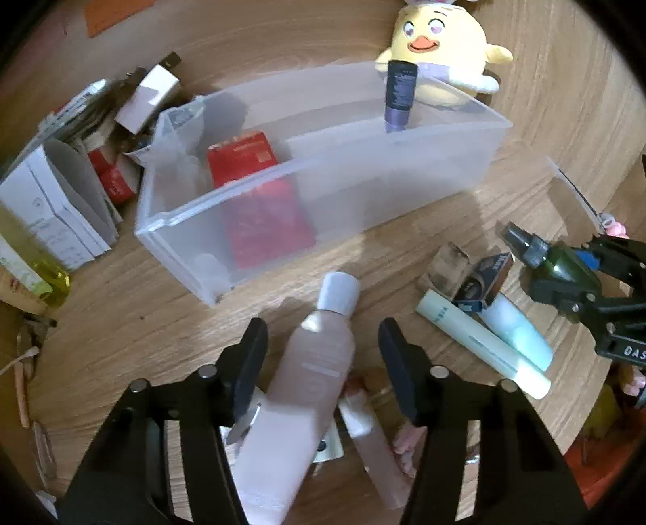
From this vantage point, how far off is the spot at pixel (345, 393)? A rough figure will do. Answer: 10 cm.
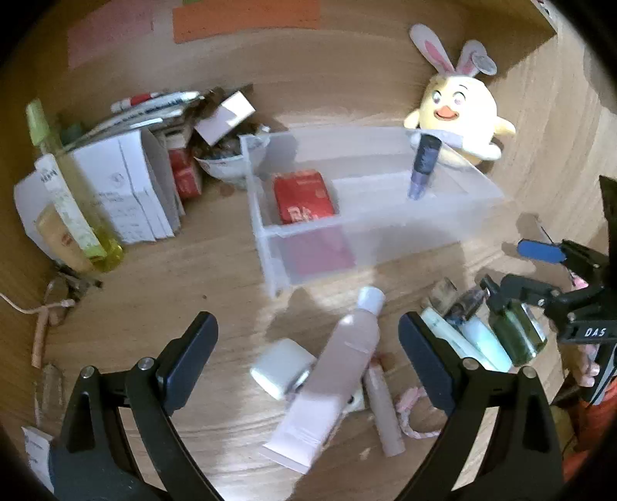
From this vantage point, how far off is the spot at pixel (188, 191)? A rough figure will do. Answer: 26 cm.
